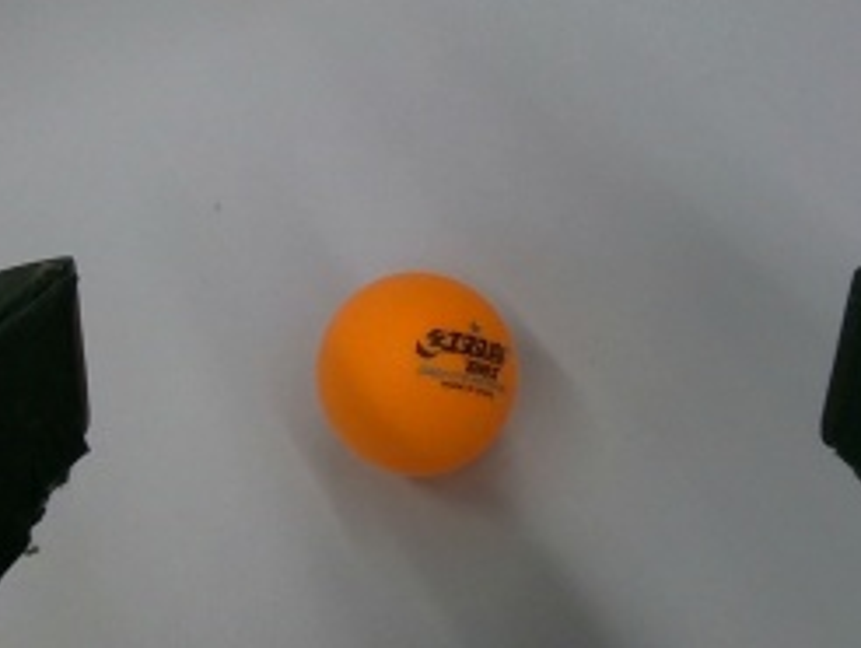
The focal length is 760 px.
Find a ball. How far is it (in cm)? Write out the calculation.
Pixel: (414, 373)
Opposite edges: (391, 471), (440, 277)
Apparent size = √((440 - 391)² + (471 - 277)²) = 200 px
Actual size ≈ 3.8 cm
Depth = focal length · actual size / apparent size = 760 · 3.8 / 200 = 14.4 cm
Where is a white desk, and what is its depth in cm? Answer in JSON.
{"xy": [617, 71], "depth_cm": 21.4}
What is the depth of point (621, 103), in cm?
20.9
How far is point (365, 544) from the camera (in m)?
0.16
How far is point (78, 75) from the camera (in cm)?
22.8
